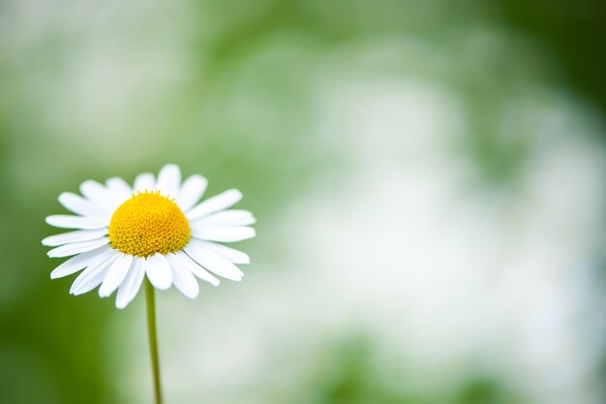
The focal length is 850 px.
<question>Estimate the actual length of the chamomile flower near (149, 234). Round it.</question>
<answer>approx. 0.04 m</answer>
<question>What's the camera depth reading for the chamomile flower near (149, 234)? Round it.</question>
<answer>approx. 0.16 m</answer>
<question>Camera-to-yellow disc floret range? Round it.</question>
<answer>approx. 0.16 m</answer>
<question>How far away from the viewer does the white petal near (74, 236) sit? Round it.</question>
<answer>approx. 0.16 m</answer>
